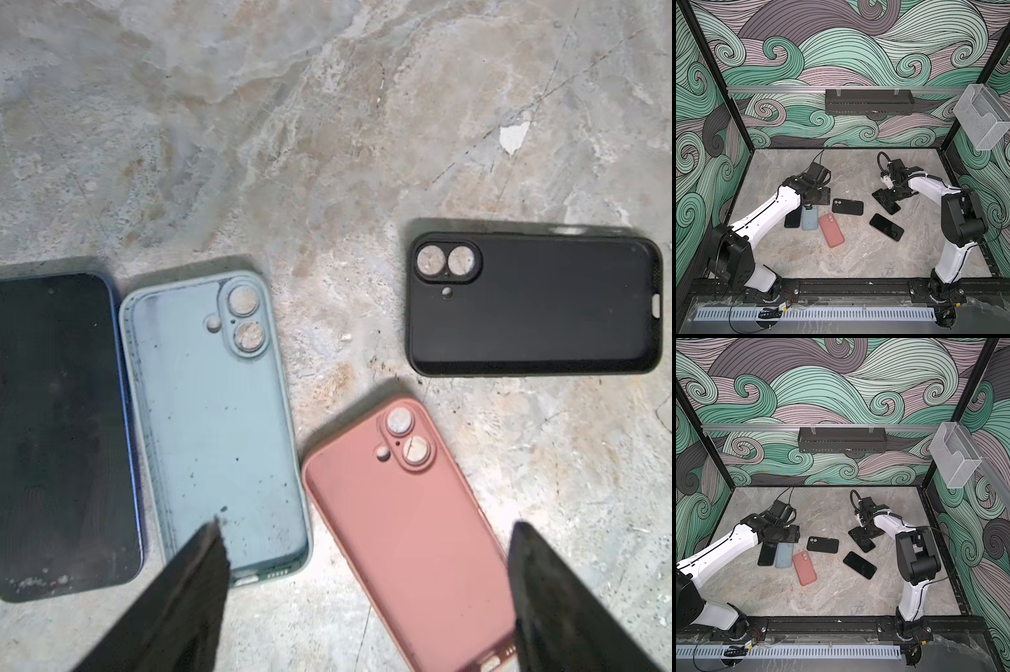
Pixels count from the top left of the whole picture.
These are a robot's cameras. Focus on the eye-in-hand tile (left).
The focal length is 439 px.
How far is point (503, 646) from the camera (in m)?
0.25
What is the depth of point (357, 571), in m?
0.23
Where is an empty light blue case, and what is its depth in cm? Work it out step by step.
Location: (212, 431)
Edges: (140, 444), (291, 418)
Size in the image = √((291 − 140)² + (444 − 418)²) = 153 px
Actual size ≈ 7.7 cm
Distance = focal length × actual size ÷ size in the image = 439 × 7.7 ÷ 153 = 22.1 cm
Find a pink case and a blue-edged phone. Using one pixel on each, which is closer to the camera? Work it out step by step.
Pink case: pixel (402, 534), depth ≈ 24.1 cm
Blue-edged phone: pixel (51, 431), depth ≈ 21.4 cm
Compare the depths: 21.4 < 24.1
Answer: blue-edged phone
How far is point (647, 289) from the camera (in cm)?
25.8
